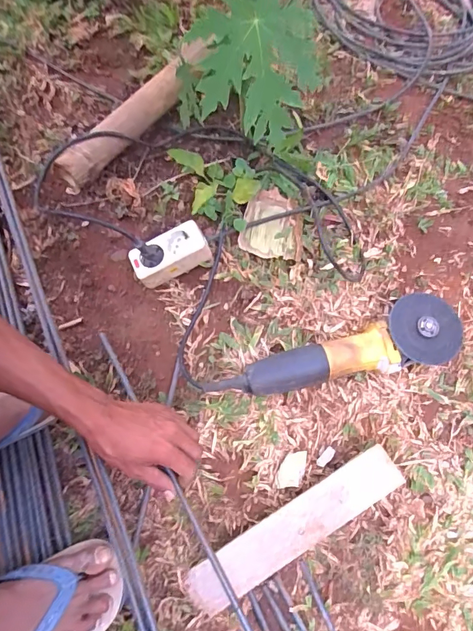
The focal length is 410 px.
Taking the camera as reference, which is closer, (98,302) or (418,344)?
(418,344)

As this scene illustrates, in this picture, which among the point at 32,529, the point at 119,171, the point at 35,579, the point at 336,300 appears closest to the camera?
the point at 35,579

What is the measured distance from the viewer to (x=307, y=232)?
67.0 cm

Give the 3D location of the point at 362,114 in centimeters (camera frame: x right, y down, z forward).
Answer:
(23.8, -36.7, 78.3)

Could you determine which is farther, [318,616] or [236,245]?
[236,245]

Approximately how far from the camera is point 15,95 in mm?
822

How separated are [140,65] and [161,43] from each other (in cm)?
5.5

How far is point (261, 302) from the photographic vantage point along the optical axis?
631mm

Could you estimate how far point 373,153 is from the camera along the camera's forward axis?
749 mm

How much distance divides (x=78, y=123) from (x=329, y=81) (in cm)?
47.1

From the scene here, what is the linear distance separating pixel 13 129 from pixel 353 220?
2.003 ft

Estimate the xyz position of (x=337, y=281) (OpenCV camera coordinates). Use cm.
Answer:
(16.2, -5.1, 64.5)

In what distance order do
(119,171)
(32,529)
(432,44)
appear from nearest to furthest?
(32,529) → (119,171) → (432,44)

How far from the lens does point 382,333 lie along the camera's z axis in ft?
1.777

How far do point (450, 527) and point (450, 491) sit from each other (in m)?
0.045

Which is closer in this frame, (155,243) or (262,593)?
(262,593)

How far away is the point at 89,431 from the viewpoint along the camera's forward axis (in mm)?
446

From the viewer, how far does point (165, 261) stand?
0.641 meters

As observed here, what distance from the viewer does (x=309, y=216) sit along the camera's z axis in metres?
0.684

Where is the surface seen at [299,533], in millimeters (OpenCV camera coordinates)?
(76, 260, 463)

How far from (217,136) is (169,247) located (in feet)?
0.767

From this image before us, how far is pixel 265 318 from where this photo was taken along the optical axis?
625mm

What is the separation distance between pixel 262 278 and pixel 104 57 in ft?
1.876
